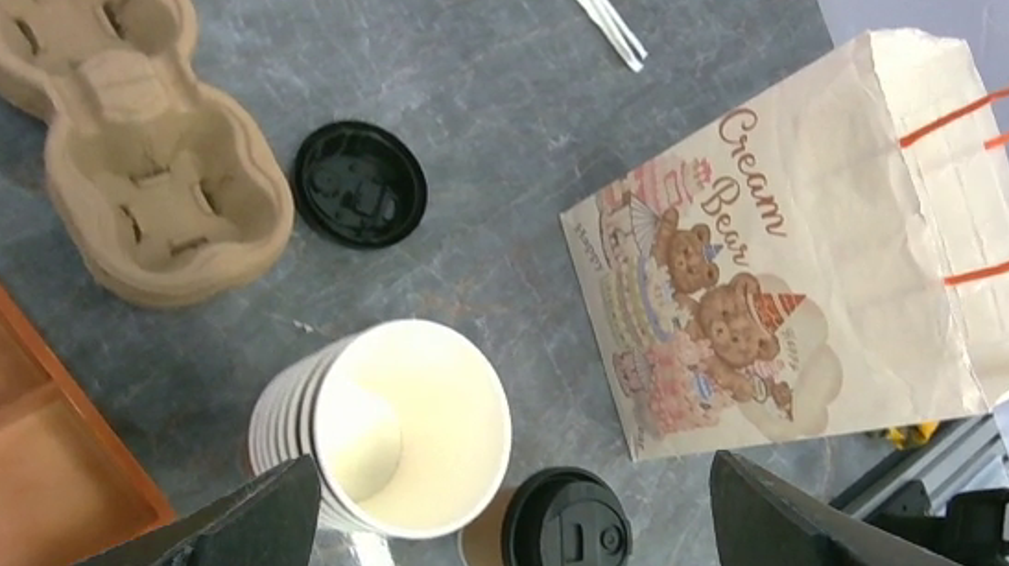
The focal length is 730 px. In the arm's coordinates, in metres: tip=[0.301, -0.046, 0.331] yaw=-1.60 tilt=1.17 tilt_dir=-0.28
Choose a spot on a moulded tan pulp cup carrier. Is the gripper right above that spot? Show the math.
Moulded tan pulp cup carrier: pixel (170, 194)
Spot straight below the gripper: (245, 520)
Error right in the image ≈ -0.059 m
Error up in the image ≈ 0.176 m
Image right, in the arm's axes = (cos(yaw), sin(yaw)) = (cos(-1.60), sin(-1.60)) = (-0.029, -1.000)
Image up, in the arm's axes = (-sin(yaw), cos(yaw)) = (1.000, -0.029)
Move = error right × image right + error up × image up = -0.059 × (-0.029, -1.000) + 0.176 × (1.000, -0.029) = (0.178, 0.054) m
Target = tip + move = (0.301, -0.046) + (0.178, 0.054) = (0.479, 0.008) m
Distance to move = √(0.178² + 0.054²) = 0.186 m
Lined up (within 0.02 m)? 0.186 ≥ 0.02, so no
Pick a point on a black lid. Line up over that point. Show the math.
Black lid: pixel (358, 183)
Spot straight below the gripper: (245, 520)
Error right in the image ≈ 0.056 m
Error up in the image ≈ 0.228 m
Image right, in the arm's axes = (cos(yaw), sin(yaw)) = (cos(-1.60), sin(-1.60)) = (-0.029, -1.000)
Image up, in the arm's axes = (-sin(yaw), cos(yaw)) = (1.000, -0.029)
Move = error right × image right + error up × image up = 0.056 × (-0.029, -1.000) + 0.228 × (1.000, -0.029) = (0.226, -0.063) m
Target = tip + move = (0.301, -0.046) + (0.226, -0.063) = (0.527, -0.109) m
Distance to move = √(0.226² + (-0.063)²) = 0.235 m
Lined up before the move (within 0.02 m)? 0.235 ≥ 0.02, so no
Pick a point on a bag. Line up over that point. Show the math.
Bag: pixel (818, 268)
Spot straight below the gripper: (245, 520)
Error right in the image ≈ 0.267 m
Error up in the image ≈ 0.137 m
Image right, in the arm's axes = (cos(yaw), sin(yaw)) = (cos(-1.60), sin(-1.60)) = (-0.029, -1.000)
Image up, in the arm's axes = (-sin(yaw), cos(yaw)) = (1.000, -0.029)
Move = error right × image right + error up × image up = 0.267 × (-0.029, -1.000) + 0.137 × (1.000, -0.029) = (0.129, -0.271) m
Target = tip + move = (0.301, -0.046) + (0.129, -0.271) = (0.430, -0.317) m
Distance to move = √(0.129² + (-0.271)²) = 0.300 m
Lined up before the move (within 0.02 m)? 0.300 ≥ 0.02, so no
